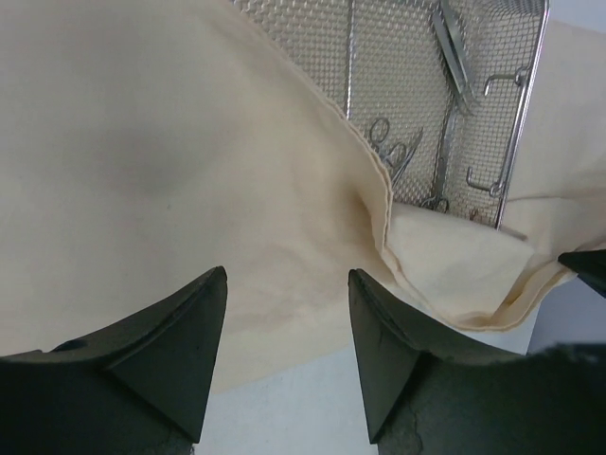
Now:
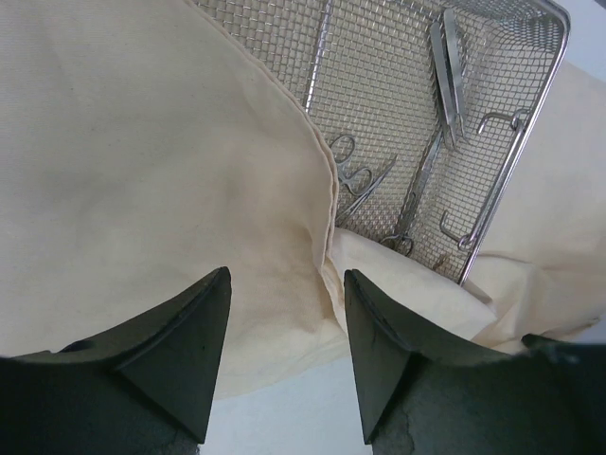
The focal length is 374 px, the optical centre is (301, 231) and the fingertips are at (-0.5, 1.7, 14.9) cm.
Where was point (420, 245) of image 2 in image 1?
[455, 203]
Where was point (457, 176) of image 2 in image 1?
[476, 136]
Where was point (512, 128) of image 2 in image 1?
[517, 84]
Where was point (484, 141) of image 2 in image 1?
[493, 101]
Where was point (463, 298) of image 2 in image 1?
[501, 240]
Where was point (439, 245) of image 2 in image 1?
[472, 198]
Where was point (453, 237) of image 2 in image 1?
[483, 188]
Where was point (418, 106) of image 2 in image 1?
[434, 83]
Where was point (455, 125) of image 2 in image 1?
[466, 92]
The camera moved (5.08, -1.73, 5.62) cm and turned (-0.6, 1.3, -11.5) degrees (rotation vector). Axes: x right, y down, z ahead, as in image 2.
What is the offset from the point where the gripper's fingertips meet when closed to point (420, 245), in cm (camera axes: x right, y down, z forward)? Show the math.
Same point in image 1: (455, 203)
Lens distortion: small
Corrected for the turn = (455, 203) rotated by (0.6, -1.3, 11.5) degrees = (448, 230)
Disparity in x = 448 - 420 = 28 px
Pixels from centre = 448 - 301 = 147 px
Depth = (focal length · move right - pixels from centre · move ahead) / disparity = (374 · 5.08 - 147 · 5.62) / 28 = (1899.92 - 826.14) / 28 = 1073.78 / 28 = 38.3 cm
Right of the camera ≈ 12.3 cm
Down from the camera ≈ 1.5 cm
From the fingertips = (right, down, depth) - fingertips = (12.3, 1.5, 38.3) - (-0.5, 1.7, 14.9) = (12.8, -0.2, 23.4) cm
Between the fingers? no
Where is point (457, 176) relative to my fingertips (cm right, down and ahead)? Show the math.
Same point in image 1: (476, 136)
Lens distortion: small
Corrected for the turn = (476, 136) rotated by (0.6, -1.3, 11.5) degrees = (482, 169)
Disparity in x = 482 - 457 = 25 px
Pixels from centre = 482 - 301 = 181 px
Depth = (focal length · move right - pixels from centre · move ahead) / disparity = (374 · 5.08 - 181 · 5.62) / 25 = (1899.92 - 1017.22) / 25 = 882.7 / 25 = 35.3 cm
Right of the camera ≈ 14.9 cm
Down from the camera ≈ -5.2 cm
From the fingertips = (right, down, depth) - fingertips = (14.9, -5.2, 35.3) - (-0.5, 1.7, 14.9) = (15.4, -6.9, 20.4) cm
Between the fingers? no
